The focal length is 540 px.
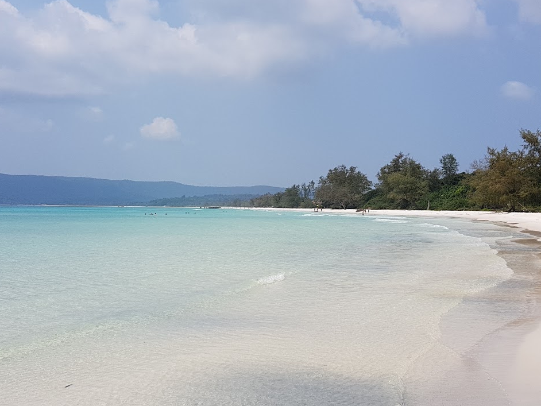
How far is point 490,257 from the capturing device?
2071cm

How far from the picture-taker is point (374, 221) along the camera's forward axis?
6219 cm

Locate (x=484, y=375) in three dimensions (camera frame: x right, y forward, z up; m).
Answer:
(2.42, 6.32, -1.97)

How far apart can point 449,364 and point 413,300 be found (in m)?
4.76

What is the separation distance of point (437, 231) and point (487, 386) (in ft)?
117

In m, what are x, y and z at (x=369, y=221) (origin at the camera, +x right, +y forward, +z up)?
(11.19, 62.63, -2.22)

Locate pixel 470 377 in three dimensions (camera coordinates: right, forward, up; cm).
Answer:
(225, 627, -198)

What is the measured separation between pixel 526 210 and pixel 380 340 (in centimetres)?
6745

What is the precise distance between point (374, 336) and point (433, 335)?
2.90ft

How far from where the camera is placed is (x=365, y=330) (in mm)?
8732

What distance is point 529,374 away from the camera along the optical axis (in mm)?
6272

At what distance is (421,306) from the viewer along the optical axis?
35.3 feet

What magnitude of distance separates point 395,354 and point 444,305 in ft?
12.9

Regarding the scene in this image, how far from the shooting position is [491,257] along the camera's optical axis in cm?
2070

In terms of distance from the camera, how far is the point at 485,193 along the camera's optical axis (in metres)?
73.3

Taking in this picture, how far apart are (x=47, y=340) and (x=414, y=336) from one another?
18.6 feet

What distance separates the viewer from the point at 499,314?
32.6 ft

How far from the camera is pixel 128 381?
617cm
